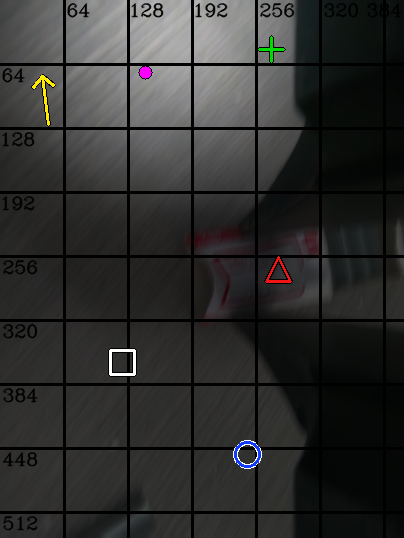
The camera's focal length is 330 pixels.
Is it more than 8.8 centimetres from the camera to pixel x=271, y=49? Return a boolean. true
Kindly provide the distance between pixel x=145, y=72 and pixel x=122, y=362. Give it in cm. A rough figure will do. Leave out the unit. 12
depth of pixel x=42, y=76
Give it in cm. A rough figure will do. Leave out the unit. 12
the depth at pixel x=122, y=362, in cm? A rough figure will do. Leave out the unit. 13
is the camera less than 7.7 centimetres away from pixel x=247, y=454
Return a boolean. false
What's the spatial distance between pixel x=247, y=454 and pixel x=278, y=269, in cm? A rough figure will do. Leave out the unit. 9
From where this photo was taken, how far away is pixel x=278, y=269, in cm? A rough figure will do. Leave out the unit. 14
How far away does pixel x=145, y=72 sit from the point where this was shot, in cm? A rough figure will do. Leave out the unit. 13
